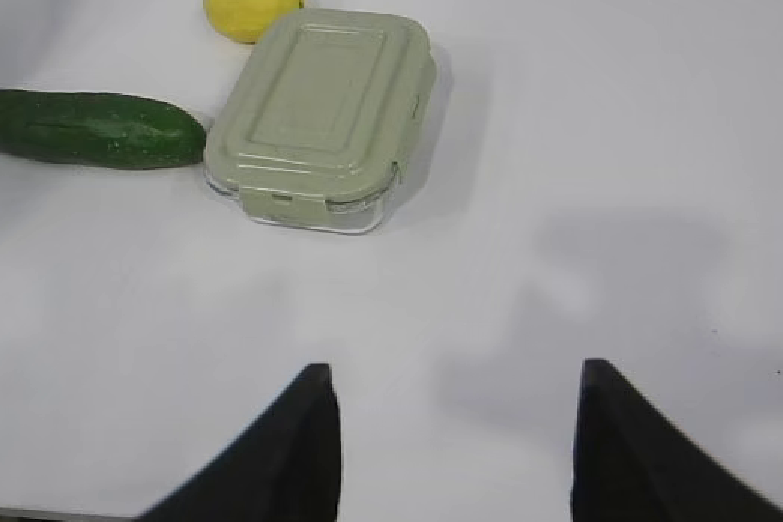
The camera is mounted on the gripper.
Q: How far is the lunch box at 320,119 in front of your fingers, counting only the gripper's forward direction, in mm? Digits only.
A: 300
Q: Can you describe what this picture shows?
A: A clear container with a pale green lid sits on a white surface beside a cucumber and a partly visible yellow lemon, with two black gripper fingers in the foreground.
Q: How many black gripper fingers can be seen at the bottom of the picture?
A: Two
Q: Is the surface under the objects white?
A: Yes, it is white
